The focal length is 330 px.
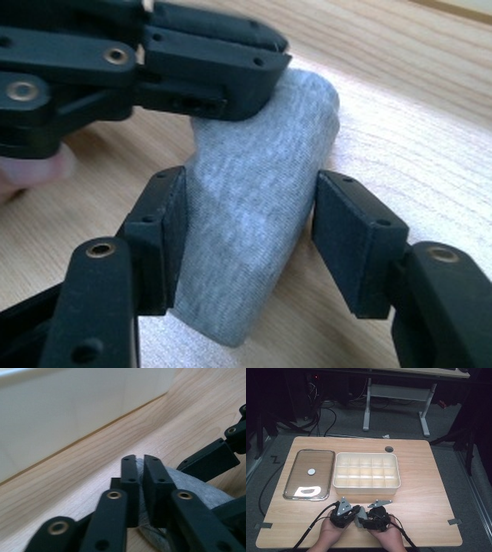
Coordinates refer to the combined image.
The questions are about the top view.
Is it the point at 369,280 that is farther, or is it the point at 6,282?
the point at 6,282

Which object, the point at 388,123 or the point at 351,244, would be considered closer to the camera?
the point at 351,244

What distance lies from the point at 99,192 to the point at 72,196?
1.3 centimetres

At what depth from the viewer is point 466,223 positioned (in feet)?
0.36

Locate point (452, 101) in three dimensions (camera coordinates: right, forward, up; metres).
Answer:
(0.074, 0.124, 0.030)

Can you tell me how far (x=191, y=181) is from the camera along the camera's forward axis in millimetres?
93

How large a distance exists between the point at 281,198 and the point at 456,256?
0.04 metres

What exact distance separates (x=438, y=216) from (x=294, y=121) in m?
0.06

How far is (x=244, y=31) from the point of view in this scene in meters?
0.09

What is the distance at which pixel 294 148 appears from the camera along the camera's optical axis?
98 mm

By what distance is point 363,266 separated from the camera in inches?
2.84

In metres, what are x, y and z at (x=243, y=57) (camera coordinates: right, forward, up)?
(-0.001, 0.088, 0.033)

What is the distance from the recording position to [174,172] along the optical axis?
0.300 feet

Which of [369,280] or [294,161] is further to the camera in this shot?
[294,161]

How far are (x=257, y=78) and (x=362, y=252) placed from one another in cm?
5.1

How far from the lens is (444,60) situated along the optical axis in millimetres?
131

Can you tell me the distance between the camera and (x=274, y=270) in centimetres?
8.6
